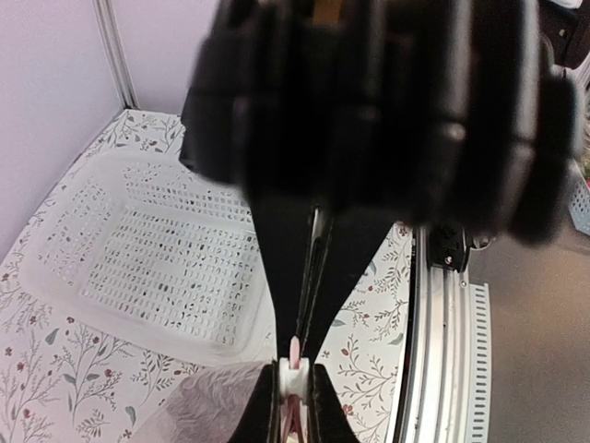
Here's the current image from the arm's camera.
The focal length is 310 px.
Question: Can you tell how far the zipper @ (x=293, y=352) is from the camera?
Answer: 9.4 cm.

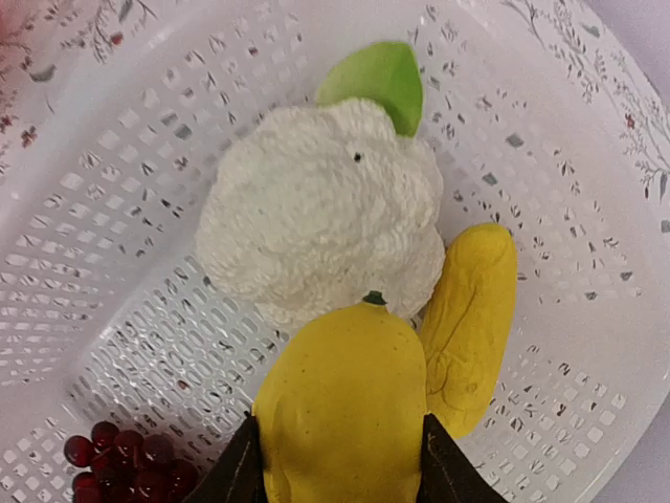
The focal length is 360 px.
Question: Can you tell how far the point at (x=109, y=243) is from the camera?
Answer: 18.8 cm.

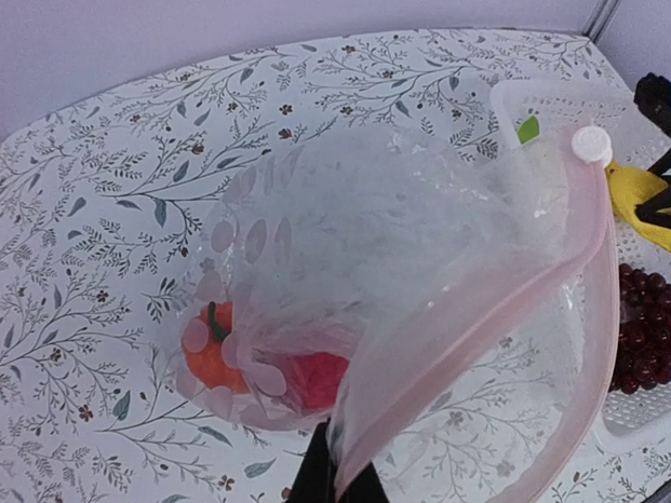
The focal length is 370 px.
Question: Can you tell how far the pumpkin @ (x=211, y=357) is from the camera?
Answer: 27.9 cm.

